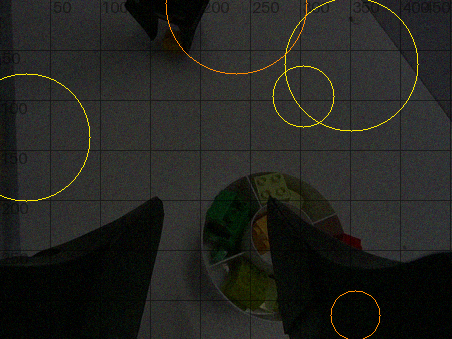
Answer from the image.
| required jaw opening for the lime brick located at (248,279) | 3.5 cm |
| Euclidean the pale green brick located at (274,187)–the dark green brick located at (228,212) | 5.9 cm |
